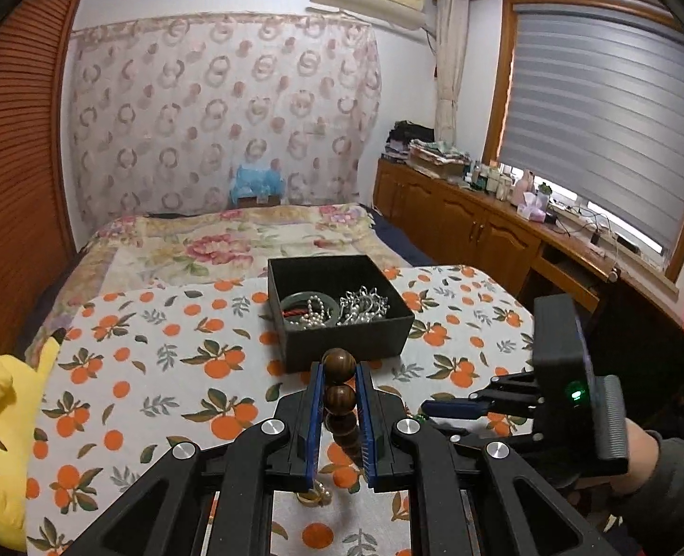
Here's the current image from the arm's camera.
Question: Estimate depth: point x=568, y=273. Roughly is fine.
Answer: Roughly 102 centimetres from the viewpoint.

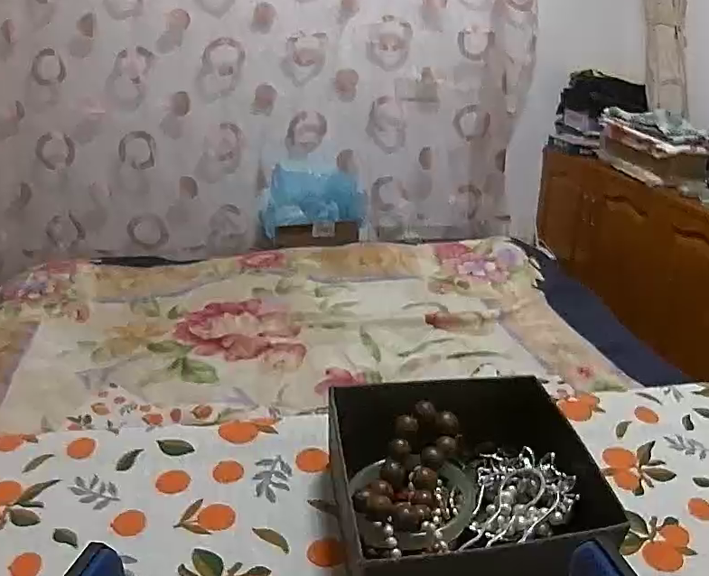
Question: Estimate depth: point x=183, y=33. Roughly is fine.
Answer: Roughly 180 centimetres from the viewpoint.

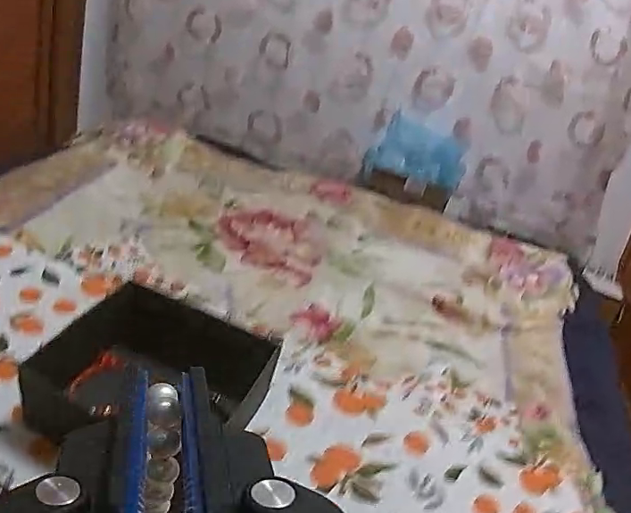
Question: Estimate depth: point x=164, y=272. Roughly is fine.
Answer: Roughly 98 centimetres from the viewpoint.

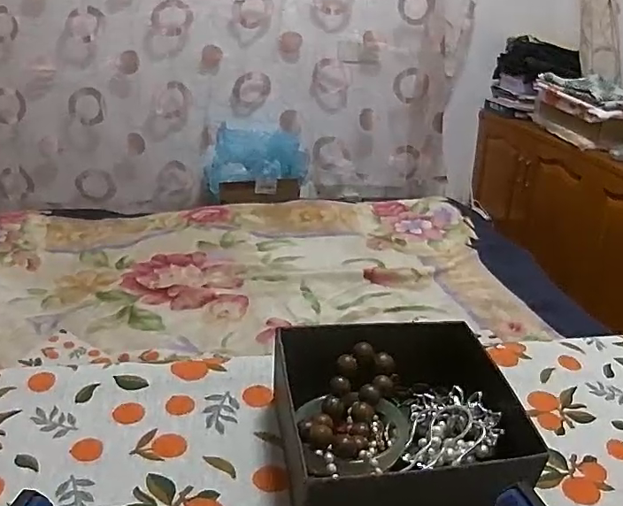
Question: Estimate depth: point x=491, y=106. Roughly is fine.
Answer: Roughly 226 centimetres from the viewpoint.

